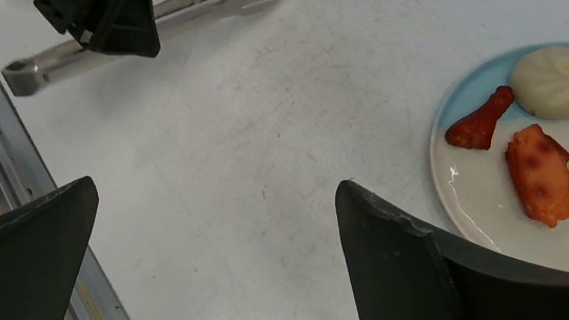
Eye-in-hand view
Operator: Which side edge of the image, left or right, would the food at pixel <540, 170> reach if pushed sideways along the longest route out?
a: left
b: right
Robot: a
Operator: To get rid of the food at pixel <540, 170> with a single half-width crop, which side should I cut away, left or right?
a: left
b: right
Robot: b
